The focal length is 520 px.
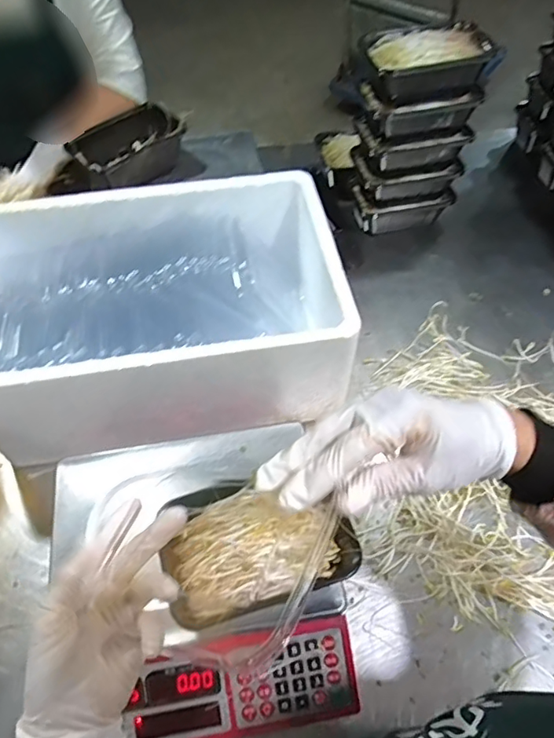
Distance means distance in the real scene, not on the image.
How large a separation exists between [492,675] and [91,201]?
77.8 cm

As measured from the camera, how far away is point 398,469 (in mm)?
306

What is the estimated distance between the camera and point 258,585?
1.533 ft

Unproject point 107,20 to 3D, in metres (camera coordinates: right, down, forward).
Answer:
(-0.303, -0.622, 0.932)

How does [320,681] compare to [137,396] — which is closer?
[320,681]

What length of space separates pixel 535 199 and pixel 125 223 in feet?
2.612

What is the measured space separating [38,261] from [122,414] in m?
0.273

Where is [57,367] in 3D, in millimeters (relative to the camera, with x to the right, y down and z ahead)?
(-240, -2, 566)

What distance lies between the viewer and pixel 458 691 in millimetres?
567

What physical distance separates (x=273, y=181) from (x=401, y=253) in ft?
1.074

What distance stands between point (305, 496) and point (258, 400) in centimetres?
39.5

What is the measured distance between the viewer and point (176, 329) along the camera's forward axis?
641 mm

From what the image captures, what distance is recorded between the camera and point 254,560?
47.1cm

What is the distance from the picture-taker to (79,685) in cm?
31.4

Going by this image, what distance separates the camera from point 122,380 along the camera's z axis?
2.044 ft

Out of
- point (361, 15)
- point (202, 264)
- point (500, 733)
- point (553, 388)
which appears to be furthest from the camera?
point (361, 15)

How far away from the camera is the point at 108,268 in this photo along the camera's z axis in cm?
77.8

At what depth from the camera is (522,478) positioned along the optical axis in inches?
13.87

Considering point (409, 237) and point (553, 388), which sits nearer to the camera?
point (553, 388)

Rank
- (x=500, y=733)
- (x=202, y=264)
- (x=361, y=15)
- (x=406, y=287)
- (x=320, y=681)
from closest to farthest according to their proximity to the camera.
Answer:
(x=500, y=733) → (x=320, y=681) → (x=202, y=264) → (x=406, y=287) → (x=361, y=15)

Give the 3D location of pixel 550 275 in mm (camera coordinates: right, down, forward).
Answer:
(491, -169, 943)

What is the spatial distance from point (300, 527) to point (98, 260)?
0.511 m

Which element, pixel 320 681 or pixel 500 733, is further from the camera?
pixel 320 681
